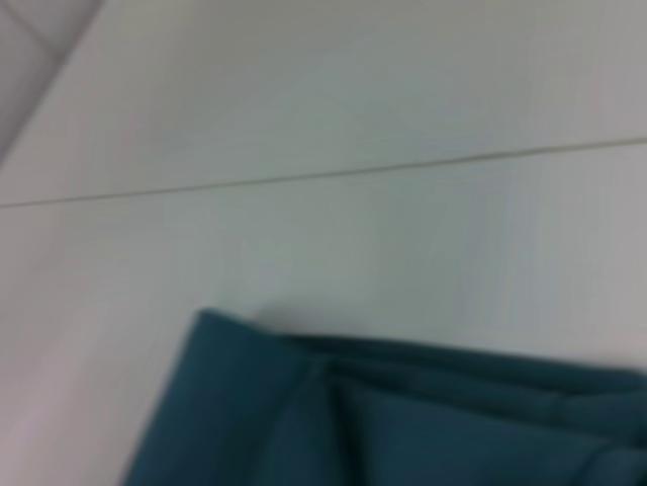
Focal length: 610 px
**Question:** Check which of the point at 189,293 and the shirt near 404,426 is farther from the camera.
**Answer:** the point at 189,293

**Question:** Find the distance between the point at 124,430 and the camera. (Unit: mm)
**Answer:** about 372 mm

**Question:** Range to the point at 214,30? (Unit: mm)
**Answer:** about 608 mm

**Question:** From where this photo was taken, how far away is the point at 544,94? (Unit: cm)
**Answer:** about 34.7 cm

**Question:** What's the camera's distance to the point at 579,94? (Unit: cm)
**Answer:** about 33.3 cm

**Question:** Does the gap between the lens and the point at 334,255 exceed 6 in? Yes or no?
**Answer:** yes

